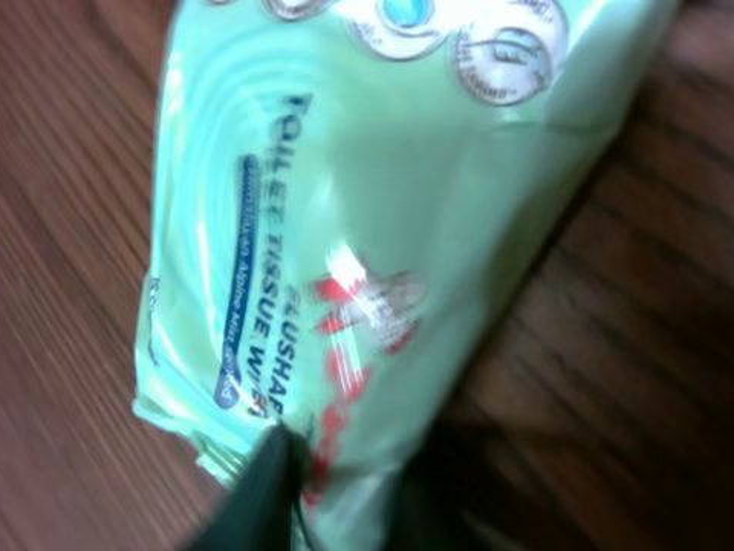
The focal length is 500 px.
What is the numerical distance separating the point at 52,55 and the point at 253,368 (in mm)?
118

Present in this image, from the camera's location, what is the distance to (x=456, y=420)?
95mm

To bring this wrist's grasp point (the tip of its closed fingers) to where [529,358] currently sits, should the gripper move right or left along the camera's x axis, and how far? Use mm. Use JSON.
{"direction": "right", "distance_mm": 33}

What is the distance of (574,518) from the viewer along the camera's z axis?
8.7 centimetres

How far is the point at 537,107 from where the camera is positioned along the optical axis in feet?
0.225

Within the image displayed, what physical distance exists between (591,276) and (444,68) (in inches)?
1.61

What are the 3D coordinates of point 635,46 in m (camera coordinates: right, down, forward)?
(0.037, -0.031, 0.069)

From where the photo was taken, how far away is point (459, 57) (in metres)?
0.069

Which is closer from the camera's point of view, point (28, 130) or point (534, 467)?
point (534, 467)

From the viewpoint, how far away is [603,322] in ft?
0.271

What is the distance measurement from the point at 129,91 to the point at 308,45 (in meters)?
0.073

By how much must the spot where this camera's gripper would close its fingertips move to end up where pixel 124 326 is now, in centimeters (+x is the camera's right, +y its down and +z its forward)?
(-6.2, -2.0, 3.9)

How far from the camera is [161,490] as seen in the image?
13.3 cm

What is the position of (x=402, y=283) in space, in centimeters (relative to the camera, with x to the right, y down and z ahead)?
(0.5, 0.1, 7.6)

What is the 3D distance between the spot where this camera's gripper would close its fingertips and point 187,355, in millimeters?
36

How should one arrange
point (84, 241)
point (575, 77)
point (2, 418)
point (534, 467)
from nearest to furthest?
point (575, 77), point (534, 467), point (84, 241), point (2, 418)

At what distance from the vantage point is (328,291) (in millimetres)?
79

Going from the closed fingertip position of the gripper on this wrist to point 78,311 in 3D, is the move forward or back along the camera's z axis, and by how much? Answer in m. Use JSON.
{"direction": "forward", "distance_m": 0.047}

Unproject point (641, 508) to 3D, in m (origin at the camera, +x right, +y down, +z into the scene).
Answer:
(0.045, 0.038, 0.083)

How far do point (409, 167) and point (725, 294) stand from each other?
0.165 feet

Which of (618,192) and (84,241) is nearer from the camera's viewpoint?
(618,192)

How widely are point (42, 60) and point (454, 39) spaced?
13.4cm

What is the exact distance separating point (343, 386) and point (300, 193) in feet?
0.104

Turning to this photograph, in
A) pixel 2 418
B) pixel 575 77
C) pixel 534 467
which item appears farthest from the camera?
pixel 2 418

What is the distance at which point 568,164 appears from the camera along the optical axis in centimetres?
7.4

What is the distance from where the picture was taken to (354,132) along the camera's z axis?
0.246 feet
